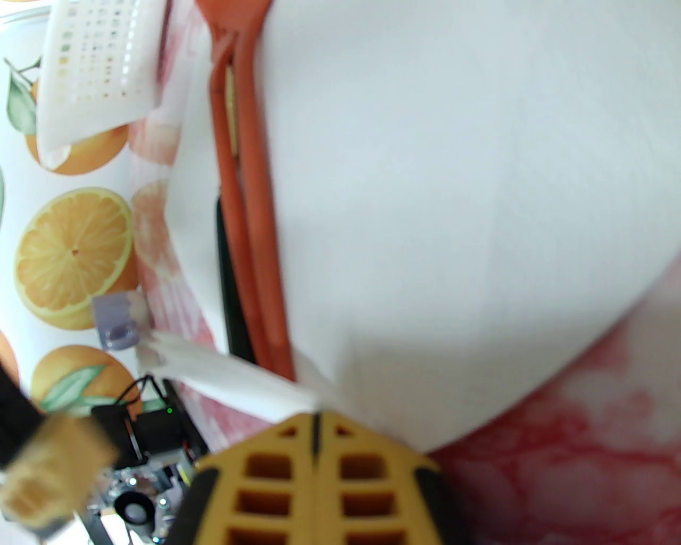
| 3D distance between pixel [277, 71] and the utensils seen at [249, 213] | 4.3 cm. |
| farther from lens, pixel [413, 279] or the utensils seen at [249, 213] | The utensils seen at [249, 213]. |
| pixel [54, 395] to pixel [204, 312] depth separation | 35.2 cm. |
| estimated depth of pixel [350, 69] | 6.9 cm. |
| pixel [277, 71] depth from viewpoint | 9.2 cm. |
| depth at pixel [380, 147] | 6.6 cm. |
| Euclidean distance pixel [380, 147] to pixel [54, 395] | 82.3 cm. |
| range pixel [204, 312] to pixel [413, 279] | 15.5 cm. |
